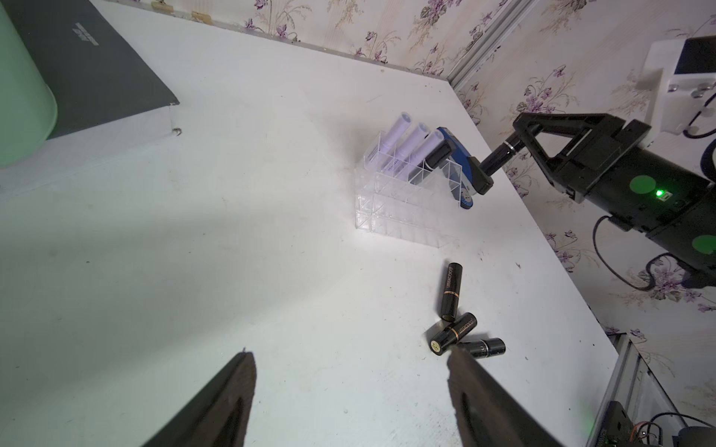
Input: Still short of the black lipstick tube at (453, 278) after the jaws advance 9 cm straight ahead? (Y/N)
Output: Y
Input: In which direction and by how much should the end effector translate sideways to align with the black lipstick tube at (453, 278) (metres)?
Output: right: 0.139 m
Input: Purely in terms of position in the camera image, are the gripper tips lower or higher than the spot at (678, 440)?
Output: higher
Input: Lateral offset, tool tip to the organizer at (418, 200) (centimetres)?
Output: right: 10.6 cm
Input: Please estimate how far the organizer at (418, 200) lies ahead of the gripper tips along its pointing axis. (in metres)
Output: approx. 0.313 m
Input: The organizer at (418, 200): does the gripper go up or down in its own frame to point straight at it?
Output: down
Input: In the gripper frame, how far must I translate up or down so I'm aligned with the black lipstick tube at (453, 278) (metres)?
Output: down: 0.136 m
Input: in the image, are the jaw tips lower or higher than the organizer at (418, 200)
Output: lower
